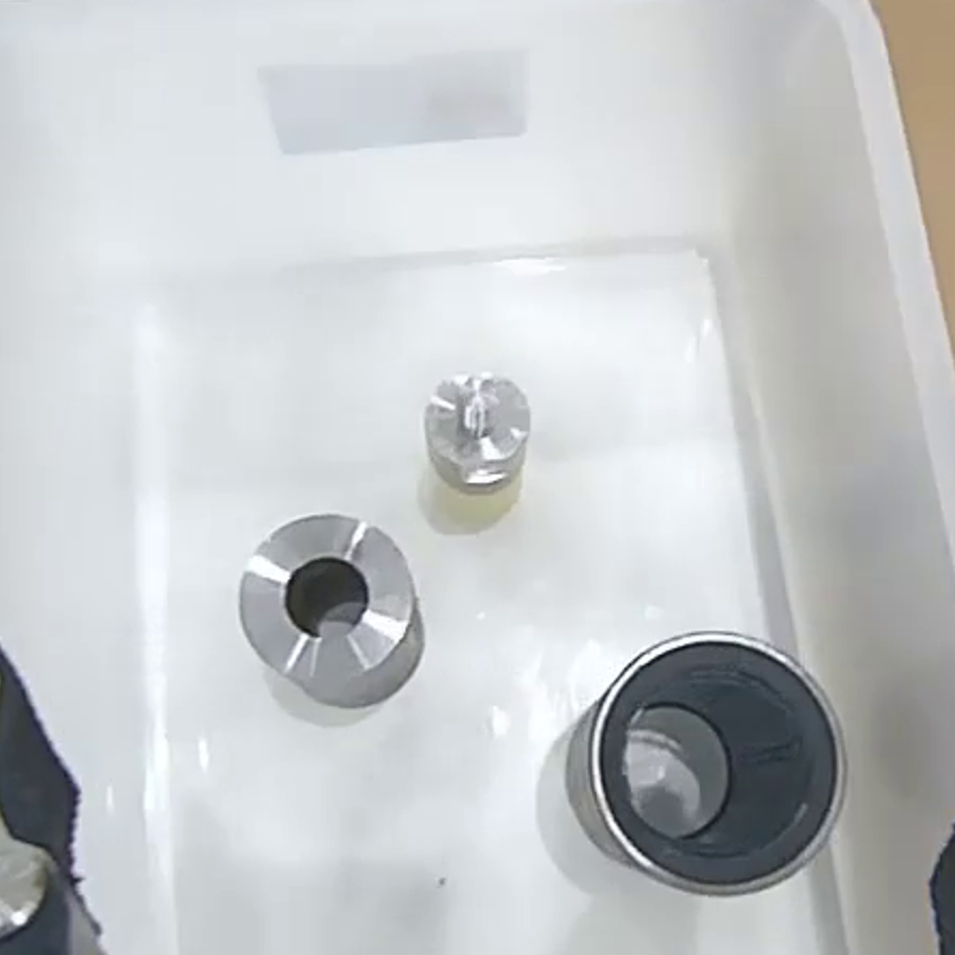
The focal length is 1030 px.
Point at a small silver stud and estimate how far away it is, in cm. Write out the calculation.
Position in the image: (471, 428)
Opposite edges: (477, 374), (477, 494)
Size in pixels = 494 - 374 = 120 px
Actual size ≈ 3.0 cm
Depth = focal length · actual size / size in pixels = 1030 · 3.0 / 120 = 25.8 cm
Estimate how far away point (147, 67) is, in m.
0.217
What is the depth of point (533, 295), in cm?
30.1
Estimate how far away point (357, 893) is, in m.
0.260
